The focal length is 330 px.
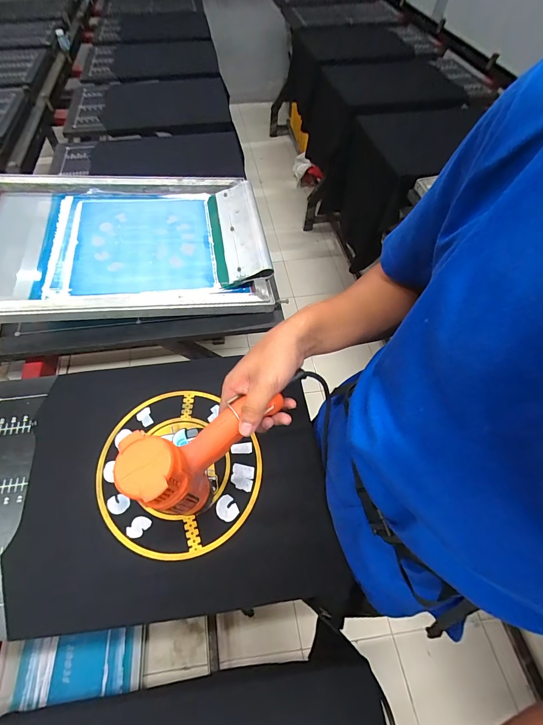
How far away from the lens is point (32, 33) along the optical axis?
1786mm

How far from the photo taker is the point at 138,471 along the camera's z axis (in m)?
0.290

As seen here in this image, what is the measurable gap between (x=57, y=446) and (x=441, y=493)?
1.848 feet

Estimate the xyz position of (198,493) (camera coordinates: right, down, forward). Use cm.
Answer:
(-8.5, 15.0, 36.2)

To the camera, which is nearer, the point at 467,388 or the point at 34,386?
the point at 467,388

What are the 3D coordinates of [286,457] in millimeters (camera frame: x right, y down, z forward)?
(22, 161, 551)

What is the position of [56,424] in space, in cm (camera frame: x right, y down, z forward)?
(-38.4, 11.1, 54.3)

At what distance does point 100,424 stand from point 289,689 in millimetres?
464

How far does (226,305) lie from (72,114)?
1.172 metres

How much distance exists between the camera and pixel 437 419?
0.962 feet

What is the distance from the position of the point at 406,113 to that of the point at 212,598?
5.785ft

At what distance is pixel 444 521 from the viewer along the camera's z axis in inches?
10.83

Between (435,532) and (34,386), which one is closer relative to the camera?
(435,532)

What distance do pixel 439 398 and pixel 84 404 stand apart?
0.559 metres

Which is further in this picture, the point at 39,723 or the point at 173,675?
the point at 173,675

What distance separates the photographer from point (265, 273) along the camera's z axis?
2.384 feet

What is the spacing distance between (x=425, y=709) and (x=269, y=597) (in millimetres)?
1098

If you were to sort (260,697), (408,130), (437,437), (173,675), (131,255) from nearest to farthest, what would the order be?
(437,437) → (260,697) → (131,255) → (173,675) → (408,130)

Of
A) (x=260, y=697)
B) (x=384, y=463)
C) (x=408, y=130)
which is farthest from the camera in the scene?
(x=408, y=130)

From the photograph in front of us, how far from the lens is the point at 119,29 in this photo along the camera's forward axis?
174.2 centimetres

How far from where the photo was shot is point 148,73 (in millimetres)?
1637

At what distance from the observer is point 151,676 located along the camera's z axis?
0.997 m

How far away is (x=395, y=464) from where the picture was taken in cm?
32.3
